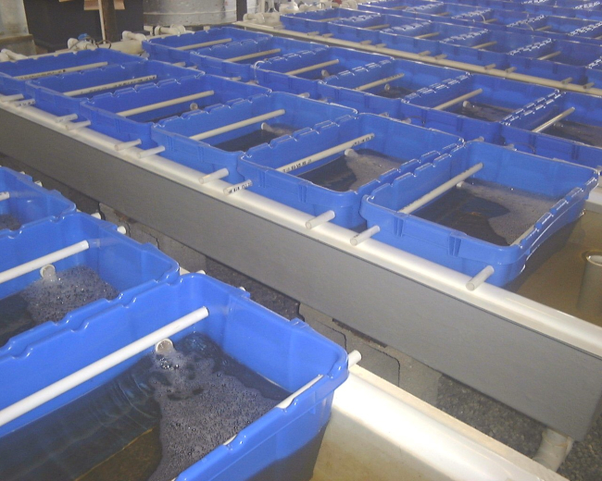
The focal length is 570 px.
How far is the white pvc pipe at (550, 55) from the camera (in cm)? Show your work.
Endpoints: (537, 59), (561, 52)
Physical span ≈ 13.2 cm
Span in the image = √((561 − 537)² + (59 − 52)²) = 25 px
Depth = focal length × physical span / span in the image = 570 × 13.2 / 25 = 301.0 cm
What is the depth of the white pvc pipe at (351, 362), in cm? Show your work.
Endpoints: (280, 409), (360, 353)
Physical span ≈ 14.2 cm
Span in the image = √((360 − 280)² + (409 − 353)²) = 98 px
Depth = focal length × physical span / span in the image = 570 × 14.2 / 98 = 82.6 cm
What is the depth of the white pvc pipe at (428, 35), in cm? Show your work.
Endpoints: (415, 38), (439, 33)
Physical span ≈ 14.4 cm
Span in the image = √((439 − 415)² + (38 − 33)²) = 25 px
Depth = focal length × physical span / span in the image = 570 × 14.4 / 25 = 328.3 cm
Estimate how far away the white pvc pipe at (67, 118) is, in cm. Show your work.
Endpoints: (56, 121), (77, 116)
Physical span ≈ 7.7 cm
Span in the image = √((77 − 56)² + (121 − 116)²) = 22 px
Depth = focal length × physical span / span in the image = 570 × 7.7 / 22 = 199.5 cm
